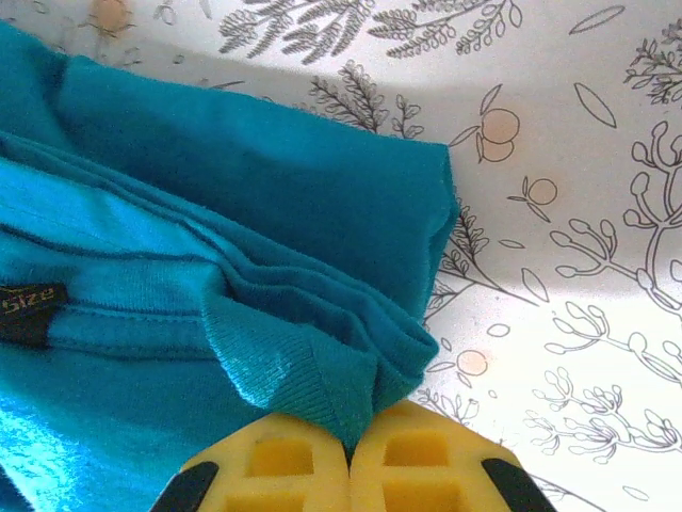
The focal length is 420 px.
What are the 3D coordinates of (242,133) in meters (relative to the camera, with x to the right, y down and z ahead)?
(-0.028, -0.033, 0.114)

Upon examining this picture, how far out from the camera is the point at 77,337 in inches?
3.87

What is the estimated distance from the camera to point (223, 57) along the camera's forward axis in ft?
0.428

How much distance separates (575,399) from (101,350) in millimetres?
127

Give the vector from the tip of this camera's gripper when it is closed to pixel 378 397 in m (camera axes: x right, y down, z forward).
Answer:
(0.005, -0.009, -0.014)

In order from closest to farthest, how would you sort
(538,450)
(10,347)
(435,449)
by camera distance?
(435,449) → (10,347) → (538,450)

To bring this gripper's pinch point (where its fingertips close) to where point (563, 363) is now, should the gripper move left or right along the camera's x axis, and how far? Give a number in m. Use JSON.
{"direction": "right", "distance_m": 0.061}

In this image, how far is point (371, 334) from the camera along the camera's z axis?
0.082m

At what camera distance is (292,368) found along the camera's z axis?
0.072 m

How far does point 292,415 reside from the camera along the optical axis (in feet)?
0.243

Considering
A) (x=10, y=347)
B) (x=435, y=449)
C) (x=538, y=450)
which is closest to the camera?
(x=435, y=449)

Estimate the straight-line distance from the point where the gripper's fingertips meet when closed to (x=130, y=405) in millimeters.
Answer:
50

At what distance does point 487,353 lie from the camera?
0.125 meters

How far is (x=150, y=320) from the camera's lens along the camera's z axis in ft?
0.318

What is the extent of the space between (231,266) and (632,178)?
98mm

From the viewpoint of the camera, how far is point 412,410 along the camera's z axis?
0.264 feet

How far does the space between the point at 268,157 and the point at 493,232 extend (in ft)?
0.214

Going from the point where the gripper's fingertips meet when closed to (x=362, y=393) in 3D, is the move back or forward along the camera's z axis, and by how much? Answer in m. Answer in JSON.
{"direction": "back", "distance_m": 0.019}

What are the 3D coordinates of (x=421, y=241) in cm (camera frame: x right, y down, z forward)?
(1.9, -0.3, 10.3)

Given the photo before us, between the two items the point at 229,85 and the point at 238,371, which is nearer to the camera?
the point at 238,371

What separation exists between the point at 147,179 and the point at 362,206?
64 millimetres

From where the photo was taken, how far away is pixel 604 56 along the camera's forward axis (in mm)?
95

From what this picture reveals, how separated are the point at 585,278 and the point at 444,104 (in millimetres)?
60

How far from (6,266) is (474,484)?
11.2cm

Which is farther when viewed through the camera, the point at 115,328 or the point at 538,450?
the point at 538,450

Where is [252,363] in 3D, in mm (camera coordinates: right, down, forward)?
(-16, 19, 74)
